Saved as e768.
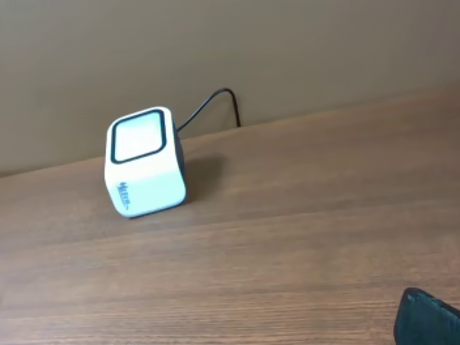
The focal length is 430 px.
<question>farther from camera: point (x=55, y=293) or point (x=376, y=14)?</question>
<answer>point (x=376, y=14)</answer>
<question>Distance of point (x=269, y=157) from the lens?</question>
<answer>54.0 centimeters</answer>
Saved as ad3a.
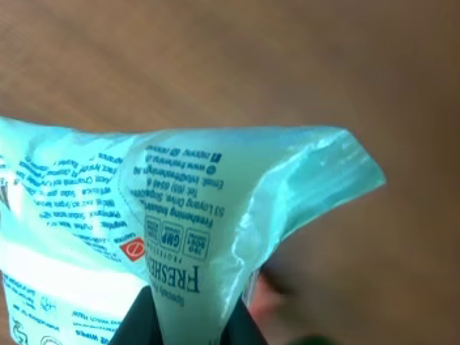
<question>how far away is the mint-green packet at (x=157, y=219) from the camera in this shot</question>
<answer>8.3 centimeters</answer>
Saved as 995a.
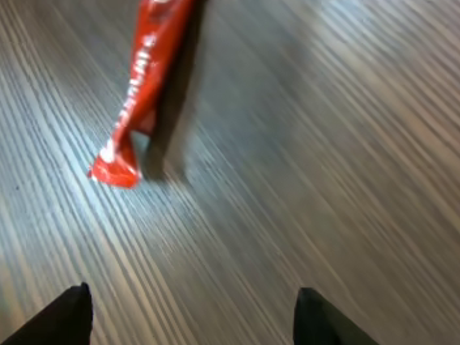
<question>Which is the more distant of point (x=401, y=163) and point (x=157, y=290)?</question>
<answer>point (x=157, y=290)</answer>
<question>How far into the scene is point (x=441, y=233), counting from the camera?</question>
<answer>15.6 centimeters</answer>
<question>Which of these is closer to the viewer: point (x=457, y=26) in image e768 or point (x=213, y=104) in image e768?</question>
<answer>point (x=457, y=26) in image e768</answer>
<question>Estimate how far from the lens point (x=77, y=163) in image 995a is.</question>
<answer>23.8 centimeters</answer>
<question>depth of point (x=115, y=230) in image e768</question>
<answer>49.5 centimeters</answer>
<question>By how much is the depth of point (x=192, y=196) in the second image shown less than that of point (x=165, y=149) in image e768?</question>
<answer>41.1 centimeters</answer>
